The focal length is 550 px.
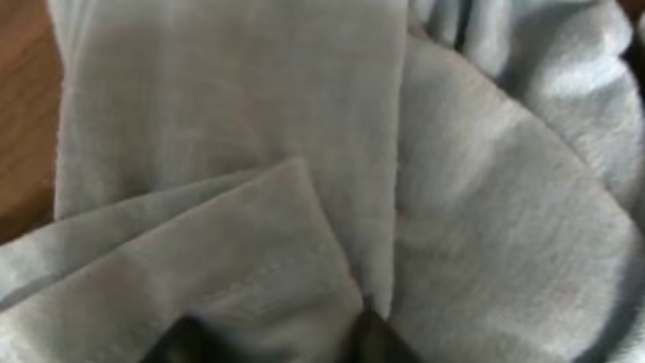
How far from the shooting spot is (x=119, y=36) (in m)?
0.11

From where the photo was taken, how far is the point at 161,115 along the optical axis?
0.10 m

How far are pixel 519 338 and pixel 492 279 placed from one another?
0.01m

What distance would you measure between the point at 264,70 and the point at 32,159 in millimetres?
58

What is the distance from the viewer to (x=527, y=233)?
0.10 m

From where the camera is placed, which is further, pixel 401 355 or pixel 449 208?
pixel 449 208

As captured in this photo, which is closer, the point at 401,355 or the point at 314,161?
the point at 401,355

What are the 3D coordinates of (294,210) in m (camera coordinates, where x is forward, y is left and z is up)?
(0.097, 0.005, -0.005)

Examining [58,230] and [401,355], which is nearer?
[401,355]

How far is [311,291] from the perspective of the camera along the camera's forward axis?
0.10 m

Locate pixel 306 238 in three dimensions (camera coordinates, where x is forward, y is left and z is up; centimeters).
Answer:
(9.7, 0.3, -1.0)

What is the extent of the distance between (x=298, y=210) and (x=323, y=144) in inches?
0.53

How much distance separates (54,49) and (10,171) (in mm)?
29

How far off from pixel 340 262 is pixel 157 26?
0.193 feet

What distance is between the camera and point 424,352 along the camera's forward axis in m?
0.10

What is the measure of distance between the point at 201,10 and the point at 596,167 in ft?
0.26

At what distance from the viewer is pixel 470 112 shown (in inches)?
3.95

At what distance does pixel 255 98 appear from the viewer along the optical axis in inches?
4.09

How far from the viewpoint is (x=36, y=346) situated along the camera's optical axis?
96 millimetres

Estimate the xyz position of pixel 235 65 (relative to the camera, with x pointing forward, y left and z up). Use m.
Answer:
(0.105, 0.017, 0.023)

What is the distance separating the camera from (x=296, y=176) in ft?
0.32
